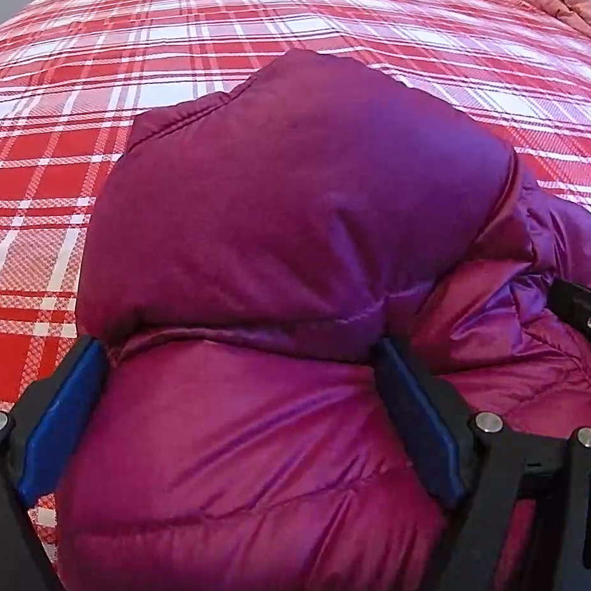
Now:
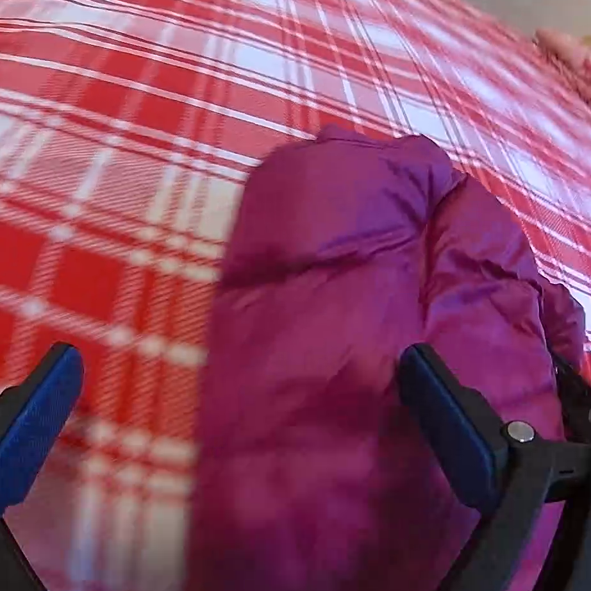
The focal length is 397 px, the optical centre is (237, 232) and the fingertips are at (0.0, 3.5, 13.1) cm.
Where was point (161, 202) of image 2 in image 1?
[61, 268]
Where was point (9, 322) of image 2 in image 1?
out of view
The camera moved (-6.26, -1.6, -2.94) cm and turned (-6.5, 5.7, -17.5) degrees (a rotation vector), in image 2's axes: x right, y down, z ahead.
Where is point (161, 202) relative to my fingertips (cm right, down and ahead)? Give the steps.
In image 1: (61, 268)
Lens distortion: too large to triangulate
Depth by eye ≈ 19.6 cm
Right of the camera = (x − centre x) × depth / focal length = (161 − 237) × 19.6 / 397 = -3.8 cm
Down from the camera = (y − centre y) × depth / focal length = (202 − 232) × 19.6 / 397 = -1.5 cm
From the fingertips = (right, down, depth) − fingertips = (-3.8, -1.5, 19.6) − (0.0, 3.5, 13.1) = (-3.8, -5.0, 6.5) cm
Is that point where the fingertips would close? no
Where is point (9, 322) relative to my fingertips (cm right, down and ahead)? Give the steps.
In image 1: out of view, so can't triangulate
Depth by eye ≈ 13.8 cm
Right of the camera ≈ -9.2 cm
Down from the camera ≈ 3.6 cm
From the fingertips = (right, down, depth) − fingertips = (-9.2, 3.6, 13.8) − (0.0, 3.5, 13.1) = (-9.2, 0.1, 0.7) cm
Is that point where the fingertips would close? no
